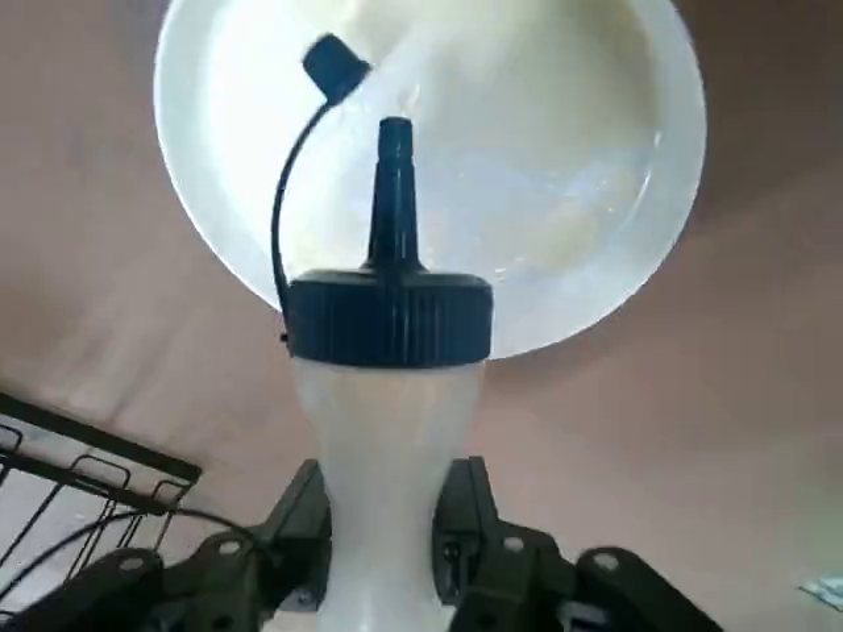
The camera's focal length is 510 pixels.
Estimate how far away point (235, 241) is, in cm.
21.3
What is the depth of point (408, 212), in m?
0.113
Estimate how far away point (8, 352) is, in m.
0.339
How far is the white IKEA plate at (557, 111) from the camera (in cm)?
17.6
